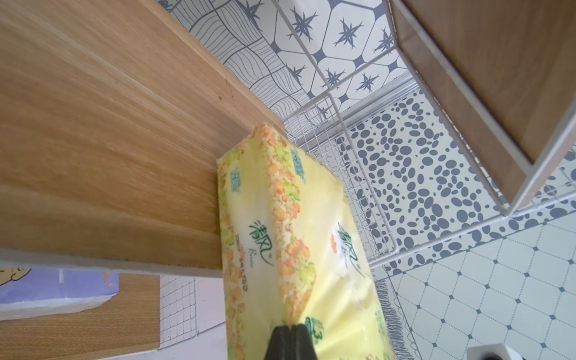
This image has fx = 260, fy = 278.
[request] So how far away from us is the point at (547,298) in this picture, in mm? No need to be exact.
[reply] 380
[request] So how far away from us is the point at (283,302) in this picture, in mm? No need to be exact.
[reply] 95
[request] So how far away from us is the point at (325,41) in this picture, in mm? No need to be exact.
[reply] 456
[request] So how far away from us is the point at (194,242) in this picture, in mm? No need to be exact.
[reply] 126
